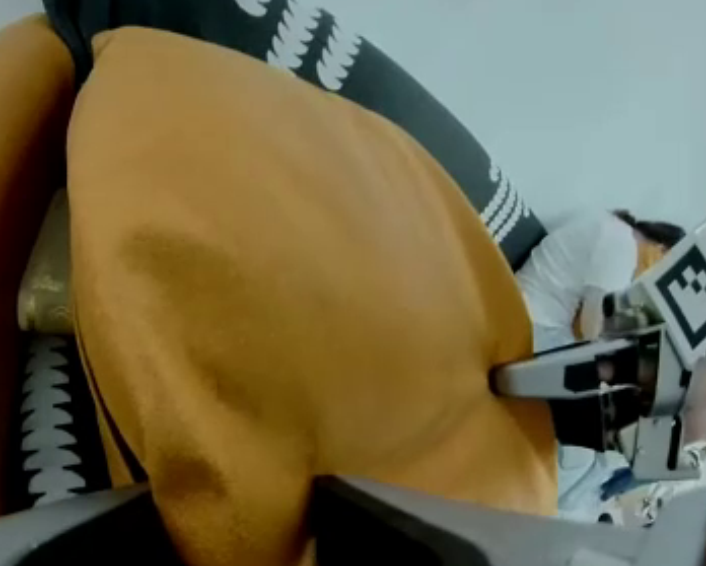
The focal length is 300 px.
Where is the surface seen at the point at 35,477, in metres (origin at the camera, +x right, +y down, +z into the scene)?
(-0.204, 0.130, 0.104)

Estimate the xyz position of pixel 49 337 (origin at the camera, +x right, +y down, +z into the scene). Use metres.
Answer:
(-0.242, 0.037, 0.165)

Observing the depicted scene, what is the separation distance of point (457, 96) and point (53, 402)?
72.2 cm

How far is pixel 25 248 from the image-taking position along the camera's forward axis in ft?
0.44

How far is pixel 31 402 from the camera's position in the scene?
0.13m

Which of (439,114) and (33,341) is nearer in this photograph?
(33,341)

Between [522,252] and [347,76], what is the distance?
2.805 ft

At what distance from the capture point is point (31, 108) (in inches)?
4.77

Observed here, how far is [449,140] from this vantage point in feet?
1.90

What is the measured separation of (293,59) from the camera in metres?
0.34

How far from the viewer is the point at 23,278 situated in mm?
128

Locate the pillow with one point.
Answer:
(293, 285)

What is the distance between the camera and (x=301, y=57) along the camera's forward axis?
0.35 m

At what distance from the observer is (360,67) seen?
401 mm

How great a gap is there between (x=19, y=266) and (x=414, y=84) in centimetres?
55.1

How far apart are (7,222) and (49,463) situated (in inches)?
6.70
